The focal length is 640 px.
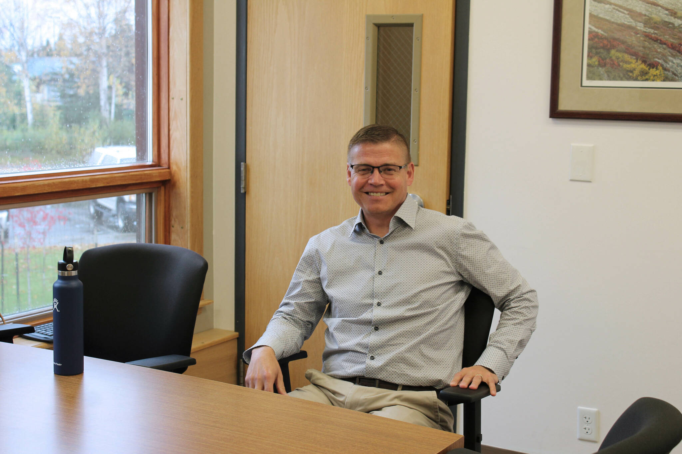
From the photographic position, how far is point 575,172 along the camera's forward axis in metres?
2.35

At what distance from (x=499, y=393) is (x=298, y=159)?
49.9 inches

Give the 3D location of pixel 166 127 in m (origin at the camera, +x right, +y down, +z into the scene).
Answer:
(-0.76, -0.43, 2.81)

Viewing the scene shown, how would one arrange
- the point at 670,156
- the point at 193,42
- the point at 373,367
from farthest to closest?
the point at 193,42 → the point at 670,156 → the point at 373,367

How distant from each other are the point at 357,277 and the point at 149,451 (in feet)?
3.07

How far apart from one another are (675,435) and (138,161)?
94.3 inches

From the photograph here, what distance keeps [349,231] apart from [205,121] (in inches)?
47.8

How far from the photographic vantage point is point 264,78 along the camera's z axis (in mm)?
2812

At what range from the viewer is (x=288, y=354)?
179 cm

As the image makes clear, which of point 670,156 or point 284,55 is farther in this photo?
point 284,55

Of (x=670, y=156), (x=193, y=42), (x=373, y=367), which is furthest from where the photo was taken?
(x=193, y=42)

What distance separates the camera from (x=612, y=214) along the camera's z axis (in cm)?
232

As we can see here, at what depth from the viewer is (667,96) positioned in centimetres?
222

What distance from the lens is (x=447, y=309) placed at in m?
1.78

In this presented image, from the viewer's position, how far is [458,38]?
2469 mm

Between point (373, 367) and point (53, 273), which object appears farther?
point (53, 273)

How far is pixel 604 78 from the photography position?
2285mm

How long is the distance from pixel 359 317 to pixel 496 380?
41 centimetres

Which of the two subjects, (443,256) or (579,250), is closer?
(443,256)

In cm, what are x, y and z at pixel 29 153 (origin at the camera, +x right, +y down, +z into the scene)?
(-111, -26, 229)

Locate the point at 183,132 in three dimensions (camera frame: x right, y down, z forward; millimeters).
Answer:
(-674, -406, 2760)

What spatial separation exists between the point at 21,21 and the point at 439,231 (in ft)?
5.27

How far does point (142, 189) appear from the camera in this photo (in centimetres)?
272
